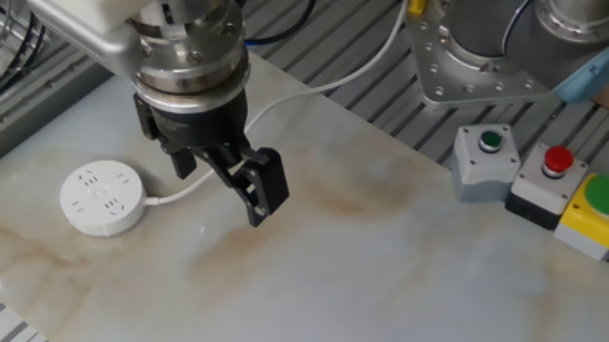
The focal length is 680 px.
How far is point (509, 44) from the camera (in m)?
0.916
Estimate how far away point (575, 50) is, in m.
0.838
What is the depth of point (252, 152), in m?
0.540
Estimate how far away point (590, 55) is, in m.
0.842
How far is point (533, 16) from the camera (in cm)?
87.8
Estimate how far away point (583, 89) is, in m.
0.866
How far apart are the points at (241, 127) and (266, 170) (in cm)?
3.9
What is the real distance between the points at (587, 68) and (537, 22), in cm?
8.5
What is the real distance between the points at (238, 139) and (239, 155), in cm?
1.4
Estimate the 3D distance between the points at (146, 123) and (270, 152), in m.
0.135
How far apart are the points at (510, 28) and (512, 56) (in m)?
0.041
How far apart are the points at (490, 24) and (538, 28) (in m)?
0.086
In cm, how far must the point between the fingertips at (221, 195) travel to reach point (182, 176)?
4.4
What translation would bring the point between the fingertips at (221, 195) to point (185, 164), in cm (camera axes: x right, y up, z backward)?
-3.5, 2.9, -0.1
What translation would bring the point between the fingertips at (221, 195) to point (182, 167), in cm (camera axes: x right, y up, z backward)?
-3.7, 2.6, 0.1
